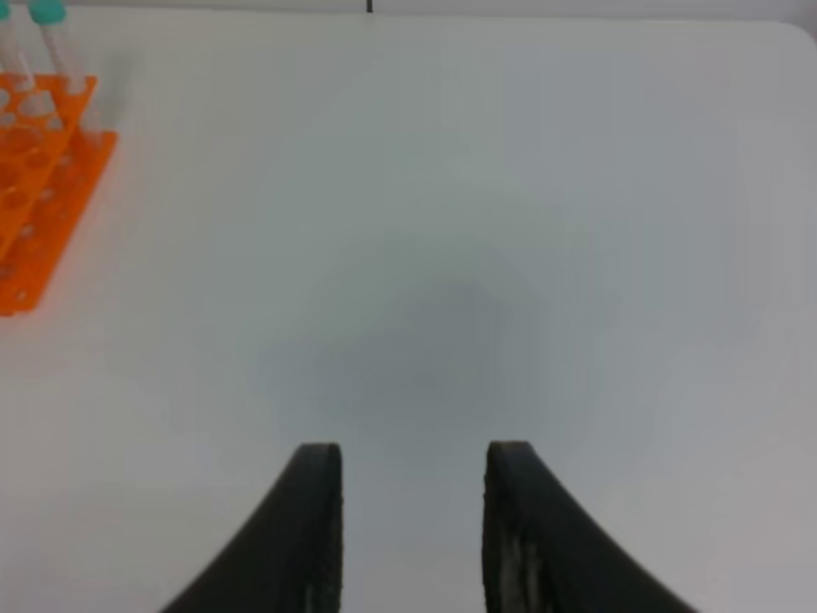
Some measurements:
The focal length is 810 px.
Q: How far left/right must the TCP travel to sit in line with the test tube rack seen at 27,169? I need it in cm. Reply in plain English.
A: Should be 19.8 cm to the left.
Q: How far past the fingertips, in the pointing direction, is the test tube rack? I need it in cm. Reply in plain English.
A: Around 34.6 cm to go.
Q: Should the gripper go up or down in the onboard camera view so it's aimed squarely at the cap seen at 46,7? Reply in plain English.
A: Up, in the camera frame.
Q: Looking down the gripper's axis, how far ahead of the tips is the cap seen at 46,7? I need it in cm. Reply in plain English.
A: Approximately 38.4 cm.
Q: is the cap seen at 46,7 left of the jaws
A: Yes
